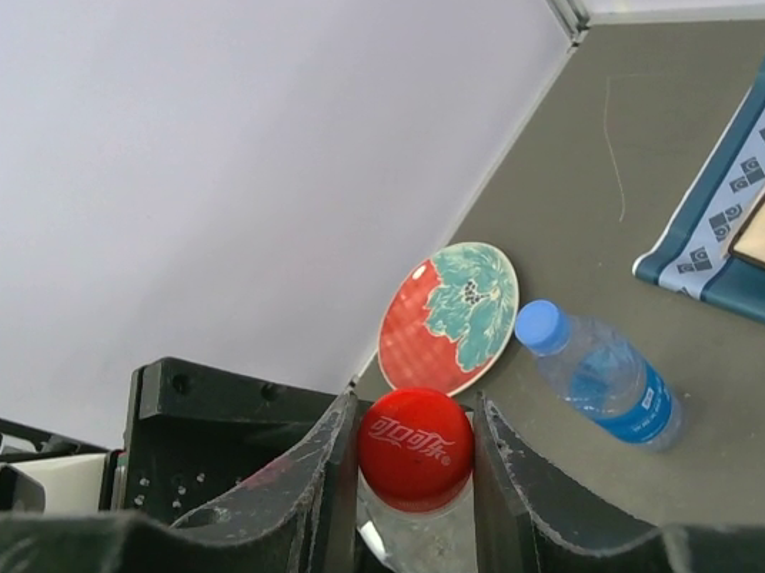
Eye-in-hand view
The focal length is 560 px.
If you walked around to the far side and faced the camera, would the bottle seen at 593,368 be on your right or left relative to the red cap seen at 414,432? -> left
Were the bottle seen at 593,368 swapped with the red cap seen at 414,432, would the bottle seen at 593,368 move toward the right side of the frame? -> no
On a centred gripper, which side is a bumper pad against the blue cap seen at 541,327 least needed, right or left? -> left
Does reaching the red cap seen at 414,432 with the camera take a longer move than reaching the bottle seen at 593,368? -> no
